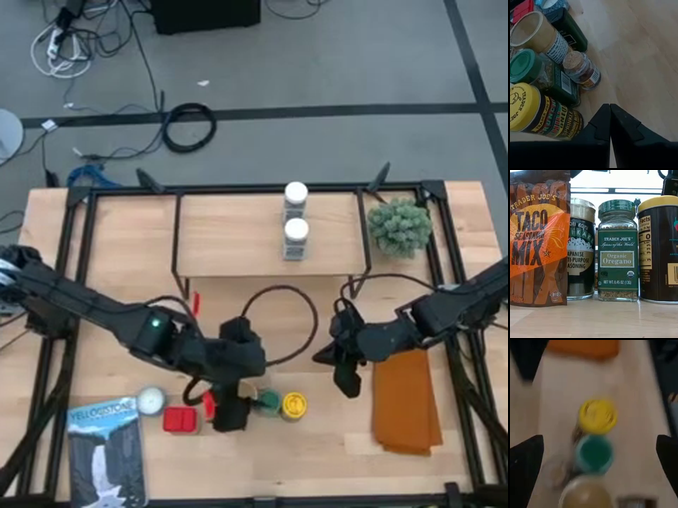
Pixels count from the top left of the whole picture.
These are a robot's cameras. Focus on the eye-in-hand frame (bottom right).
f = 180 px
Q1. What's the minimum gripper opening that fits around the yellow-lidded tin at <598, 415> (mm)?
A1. 46 millimeters

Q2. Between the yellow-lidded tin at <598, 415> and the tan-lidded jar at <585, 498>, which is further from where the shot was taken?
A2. the yellow-lidded tin

